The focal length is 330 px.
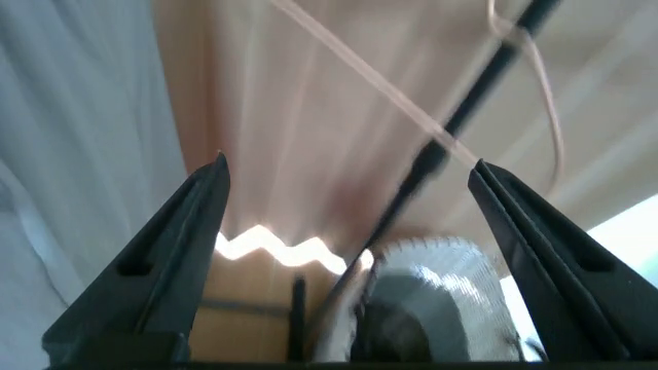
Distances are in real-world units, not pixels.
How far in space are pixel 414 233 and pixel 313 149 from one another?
0.382m

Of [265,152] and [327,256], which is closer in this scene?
[265,152]

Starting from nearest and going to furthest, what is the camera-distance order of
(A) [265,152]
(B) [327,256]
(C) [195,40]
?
(C) [195,40] → (A) [265,152] → (B) [327,256]

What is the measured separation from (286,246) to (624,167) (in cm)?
87.8

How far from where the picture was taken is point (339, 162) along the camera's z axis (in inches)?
33.07

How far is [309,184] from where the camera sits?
90.0 centimetres

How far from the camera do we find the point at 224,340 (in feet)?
2.795

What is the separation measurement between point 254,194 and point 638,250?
95.3 centimetres

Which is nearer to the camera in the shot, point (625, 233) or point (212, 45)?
point (212, 45)

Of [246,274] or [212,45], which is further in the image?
[246,274]

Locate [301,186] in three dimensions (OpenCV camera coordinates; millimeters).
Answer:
(-69, 1, 890)

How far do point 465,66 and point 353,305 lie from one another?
0.514m

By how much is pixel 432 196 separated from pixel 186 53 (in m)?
0.629

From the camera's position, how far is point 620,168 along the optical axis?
0.743 meters

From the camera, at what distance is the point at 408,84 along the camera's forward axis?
66.4 centimetres

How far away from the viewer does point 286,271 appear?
101.5 cm

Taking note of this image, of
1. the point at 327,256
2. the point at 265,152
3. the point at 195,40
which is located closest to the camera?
the point at 195,40

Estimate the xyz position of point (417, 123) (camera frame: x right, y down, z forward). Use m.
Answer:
(0.201, -0.139, 0.747)

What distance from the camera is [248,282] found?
0.954 meters

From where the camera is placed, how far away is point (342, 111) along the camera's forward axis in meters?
0.705

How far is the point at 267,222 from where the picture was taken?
1016 millimetres

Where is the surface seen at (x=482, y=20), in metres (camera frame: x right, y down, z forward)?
(0.266, -0.285, 0.570)

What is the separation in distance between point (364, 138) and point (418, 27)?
27.5cm
